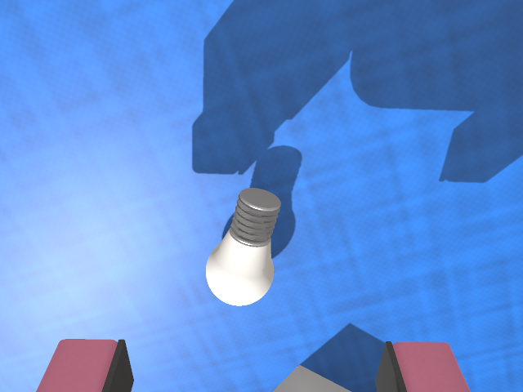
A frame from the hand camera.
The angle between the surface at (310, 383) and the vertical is 0 degrees.
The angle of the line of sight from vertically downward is 26 degrees.
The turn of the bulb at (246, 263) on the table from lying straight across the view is 76 degrees.
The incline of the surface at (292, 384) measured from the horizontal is 90 degrees.
